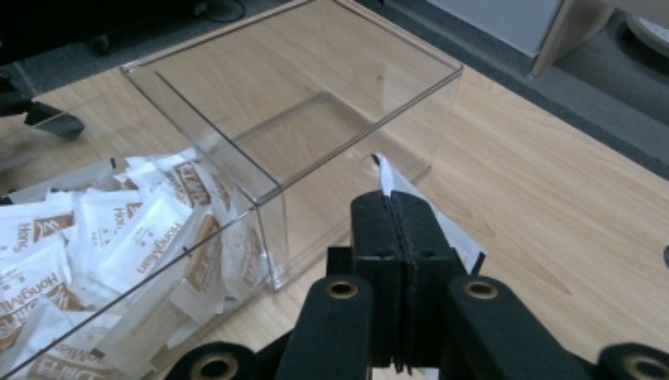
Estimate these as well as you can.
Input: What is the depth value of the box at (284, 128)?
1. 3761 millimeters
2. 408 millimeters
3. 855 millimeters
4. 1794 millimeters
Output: 2. 408 millimeters
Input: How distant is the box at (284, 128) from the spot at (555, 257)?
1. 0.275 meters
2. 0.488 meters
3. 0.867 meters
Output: 1. 0.275 meters
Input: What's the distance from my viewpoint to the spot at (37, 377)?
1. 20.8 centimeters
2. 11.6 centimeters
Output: 1. 20.8 centimeters
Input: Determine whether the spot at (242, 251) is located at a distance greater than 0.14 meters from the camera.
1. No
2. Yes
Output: 2. Yes
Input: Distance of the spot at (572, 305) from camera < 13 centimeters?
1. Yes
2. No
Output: 2. No
